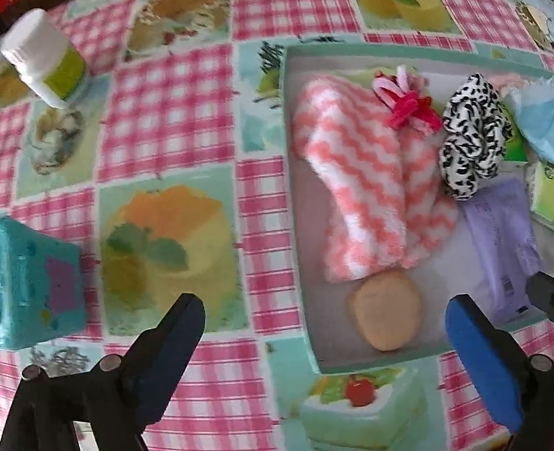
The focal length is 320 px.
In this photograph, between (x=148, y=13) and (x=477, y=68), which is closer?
(x=477, y=68)

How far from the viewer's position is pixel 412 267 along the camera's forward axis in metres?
0.198

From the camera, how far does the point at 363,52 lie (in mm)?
219

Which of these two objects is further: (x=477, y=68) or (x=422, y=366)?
(x=477, y=68)

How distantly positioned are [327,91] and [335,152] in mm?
52

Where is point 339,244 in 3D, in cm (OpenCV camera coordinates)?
(3.7, 1.2, 18.6)

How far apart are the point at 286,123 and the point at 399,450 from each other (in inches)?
9.63

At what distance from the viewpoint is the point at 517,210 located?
18.5 cm

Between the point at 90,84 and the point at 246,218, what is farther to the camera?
the point at 90,84

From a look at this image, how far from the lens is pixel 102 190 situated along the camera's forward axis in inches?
8.97

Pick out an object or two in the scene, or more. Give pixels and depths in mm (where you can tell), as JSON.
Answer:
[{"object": "tan sponge puff", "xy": [386, 310], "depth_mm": 179}, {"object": "leopard-print scrunchie", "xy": [472, 135], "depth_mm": 159}, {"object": "teal box", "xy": [18, 284]}, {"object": "pink-and-white fluffy cloth", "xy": [366, 186], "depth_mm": 167}, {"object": "white pill bottle", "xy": [43, 63]}]

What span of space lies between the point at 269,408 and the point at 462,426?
143 millimetres

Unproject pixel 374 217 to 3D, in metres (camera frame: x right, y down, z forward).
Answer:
(0.052, -0.004, 0.163)

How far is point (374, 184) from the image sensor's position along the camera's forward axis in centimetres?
16.9

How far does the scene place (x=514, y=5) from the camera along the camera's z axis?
0.263 meters

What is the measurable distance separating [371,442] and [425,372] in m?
0.063

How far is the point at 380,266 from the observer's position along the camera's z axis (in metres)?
0.174

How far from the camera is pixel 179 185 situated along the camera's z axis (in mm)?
224
